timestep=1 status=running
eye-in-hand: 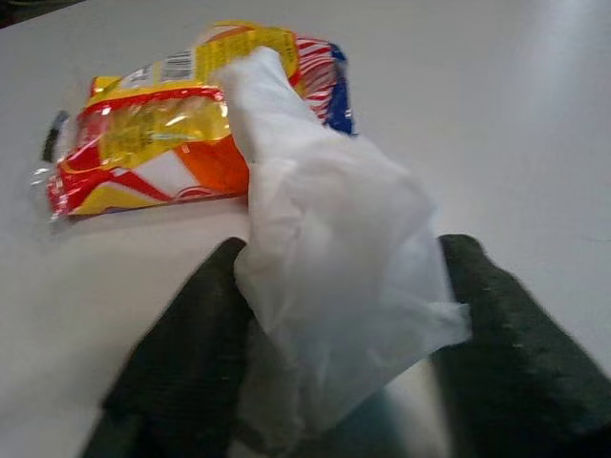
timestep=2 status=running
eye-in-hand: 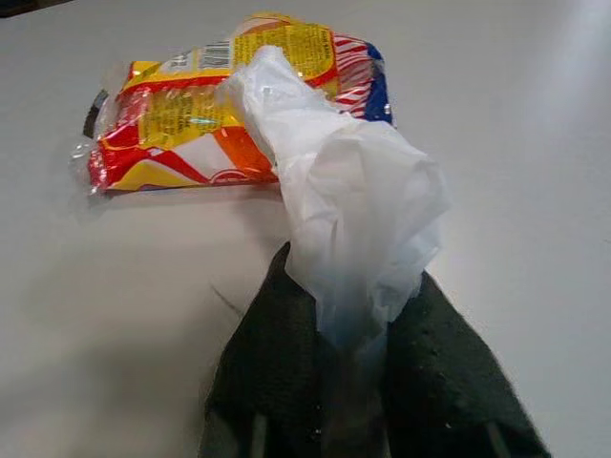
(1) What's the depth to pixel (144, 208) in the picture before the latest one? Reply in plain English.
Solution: Pixel (144, 208) in the picture before the latest one sits 0.147 m from the camera.
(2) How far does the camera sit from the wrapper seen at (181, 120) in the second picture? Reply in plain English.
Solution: The distance from the camera to the wrapper seen at (181, 120) in the second picture is 0.150 m.
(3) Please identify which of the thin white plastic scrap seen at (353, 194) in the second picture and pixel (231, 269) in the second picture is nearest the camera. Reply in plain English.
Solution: The thin white plastic scrap seen at (353, 194) in the second picture and pixel (231, 269) in the second picture differ in depth, and the closer of them is the thin white plastic scrap seen at (353, 194) in the second picture.
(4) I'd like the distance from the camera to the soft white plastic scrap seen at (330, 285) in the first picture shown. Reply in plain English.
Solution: The camera sees the soft white plastic scrap seen at (330, 285) in the first picture shown at a depth of 0.067 m.
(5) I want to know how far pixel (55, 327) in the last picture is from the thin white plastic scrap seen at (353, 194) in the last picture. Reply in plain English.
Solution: The direct distance between pixel (55, 327) in the last picture and the thin white plastic scrap seen at (353, 194) in the last picture works out to 0.102 m.
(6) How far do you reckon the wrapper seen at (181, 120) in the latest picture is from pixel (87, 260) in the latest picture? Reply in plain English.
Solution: The segment joining the wrapper seen at (181, 120) in the latest picture and pixel (87, 260) in the latest picture has a length of 0.062 m.
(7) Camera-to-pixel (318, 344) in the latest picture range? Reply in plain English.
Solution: Seen from the camera, pixel (318, 344) in the latest picture lies at a depth of 0.073 m.
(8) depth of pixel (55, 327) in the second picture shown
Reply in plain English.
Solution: Relative to the camera, pixel (55, 327) in the second picture shown sits at a depth of 0.116 m.
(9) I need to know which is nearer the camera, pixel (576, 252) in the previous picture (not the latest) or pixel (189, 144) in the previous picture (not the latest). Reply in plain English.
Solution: Weighing pixel (576, 252) in the previous picture (not the latest) against pixel (189, 144) in the previous picture (not the latest) for camera distance, the nearer is pixel (576, 252) in the previous picture (not the latest).
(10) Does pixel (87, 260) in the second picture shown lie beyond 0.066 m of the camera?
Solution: Yes.
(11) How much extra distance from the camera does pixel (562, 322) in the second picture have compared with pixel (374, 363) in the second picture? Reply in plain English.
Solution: Relative to pixel (374, 363) in the second picture, pixel (562, 322) in the second picture is further back by 0.034 m.
